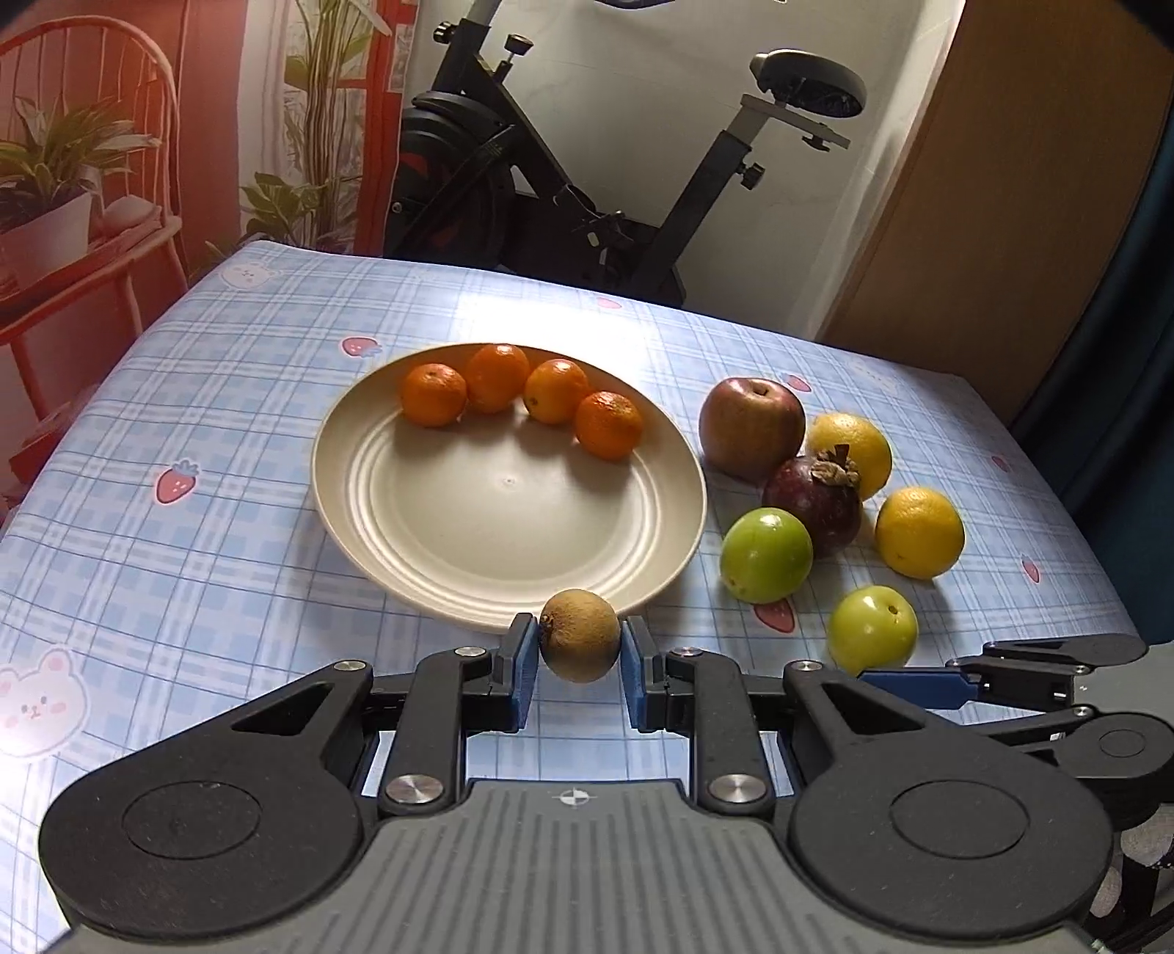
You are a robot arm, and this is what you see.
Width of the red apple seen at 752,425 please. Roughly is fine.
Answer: about 61 mm
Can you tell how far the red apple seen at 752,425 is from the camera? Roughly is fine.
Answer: about 293 mm
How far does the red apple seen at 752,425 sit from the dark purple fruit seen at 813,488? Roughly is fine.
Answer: about 51 mm
